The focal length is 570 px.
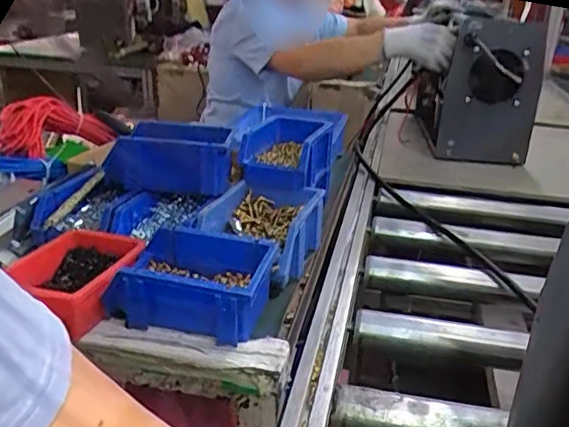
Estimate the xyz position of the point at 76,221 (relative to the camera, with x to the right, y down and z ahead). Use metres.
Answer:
(-0.268, 0.010, 0.758)

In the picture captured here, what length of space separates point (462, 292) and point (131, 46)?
75.52 inches

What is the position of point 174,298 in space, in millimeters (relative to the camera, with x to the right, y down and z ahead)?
(-111, 86, 585)

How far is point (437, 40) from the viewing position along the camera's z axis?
1232 millimetres

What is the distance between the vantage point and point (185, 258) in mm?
654

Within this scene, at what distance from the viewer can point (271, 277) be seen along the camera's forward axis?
2.117 feet

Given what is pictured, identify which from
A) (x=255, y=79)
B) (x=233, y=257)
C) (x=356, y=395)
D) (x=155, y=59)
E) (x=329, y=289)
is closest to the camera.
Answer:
(x=356, y=395)

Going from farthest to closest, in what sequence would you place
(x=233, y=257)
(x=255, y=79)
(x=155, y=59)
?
(x=155, y=59) > (x=255, y=79) > (x=233, y=257)

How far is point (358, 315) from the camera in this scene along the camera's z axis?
69.9cm

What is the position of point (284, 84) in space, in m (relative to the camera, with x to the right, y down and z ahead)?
(0.001, -0.320, 1.421)

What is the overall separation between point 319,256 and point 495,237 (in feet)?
1.062

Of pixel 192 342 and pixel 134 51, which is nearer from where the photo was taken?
pixel 192 342

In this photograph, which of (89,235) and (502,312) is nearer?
(89,235)

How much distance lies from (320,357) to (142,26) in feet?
7.058

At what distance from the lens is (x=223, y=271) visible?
0.640 metres

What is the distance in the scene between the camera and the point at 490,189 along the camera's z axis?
1.077m

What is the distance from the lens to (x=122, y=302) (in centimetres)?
59.1

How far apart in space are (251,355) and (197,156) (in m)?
0.289

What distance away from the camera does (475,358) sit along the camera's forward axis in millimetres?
698

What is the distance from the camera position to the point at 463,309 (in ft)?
2.760

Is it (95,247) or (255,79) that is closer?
(95,247)

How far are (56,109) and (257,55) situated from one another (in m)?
0.529

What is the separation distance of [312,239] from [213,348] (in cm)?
24.1
